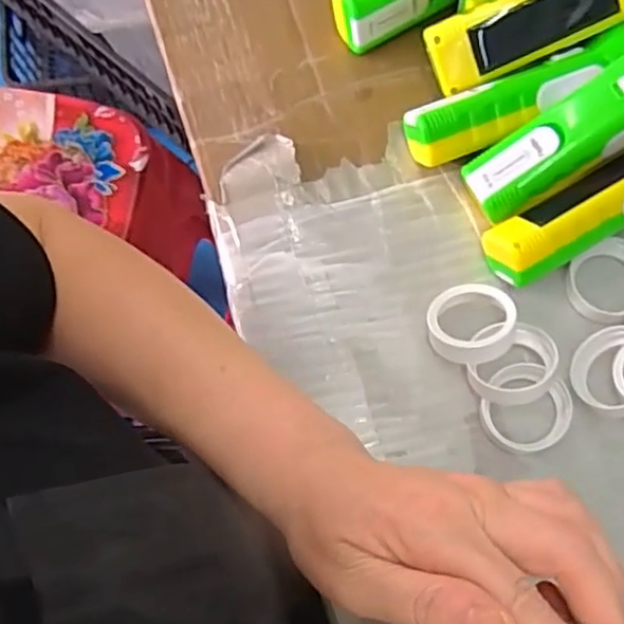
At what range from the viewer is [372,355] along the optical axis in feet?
1.282

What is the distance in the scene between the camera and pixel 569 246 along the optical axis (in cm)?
37.4

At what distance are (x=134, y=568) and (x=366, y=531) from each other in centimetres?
7.9

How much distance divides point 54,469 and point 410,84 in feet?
1.149

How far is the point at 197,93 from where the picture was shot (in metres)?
0.473

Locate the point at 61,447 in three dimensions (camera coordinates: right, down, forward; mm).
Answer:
(-84, 48, 230)

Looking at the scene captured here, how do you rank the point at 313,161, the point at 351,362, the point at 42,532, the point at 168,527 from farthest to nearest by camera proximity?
1. the point at 313,161
2. the point at 351,362
3. the point at 168,527
4. the point at 42,532

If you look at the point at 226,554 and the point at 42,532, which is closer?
the point at 42,532

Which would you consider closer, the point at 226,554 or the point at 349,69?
the point at 226,554

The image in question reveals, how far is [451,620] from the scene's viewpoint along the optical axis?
0.651ft

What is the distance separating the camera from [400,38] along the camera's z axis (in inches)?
18.45

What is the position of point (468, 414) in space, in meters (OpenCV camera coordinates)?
(0.095, 0.062, 0.377)

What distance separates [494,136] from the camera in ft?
1.333

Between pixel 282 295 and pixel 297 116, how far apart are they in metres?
0.128

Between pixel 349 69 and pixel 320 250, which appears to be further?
pixel 349 69

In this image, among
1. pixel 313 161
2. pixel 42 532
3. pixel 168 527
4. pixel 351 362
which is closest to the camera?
pixel 42 532

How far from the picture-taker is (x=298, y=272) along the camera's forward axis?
16.34 inches

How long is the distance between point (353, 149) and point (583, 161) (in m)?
0.148

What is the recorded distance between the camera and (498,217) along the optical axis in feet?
1.300

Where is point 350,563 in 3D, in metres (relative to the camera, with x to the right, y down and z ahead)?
(0.014, 0.093, 0.227)

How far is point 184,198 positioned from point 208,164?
0.385 metres

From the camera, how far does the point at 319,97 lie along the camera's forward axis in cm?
46.5

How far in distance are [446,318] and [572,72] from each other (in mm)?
165
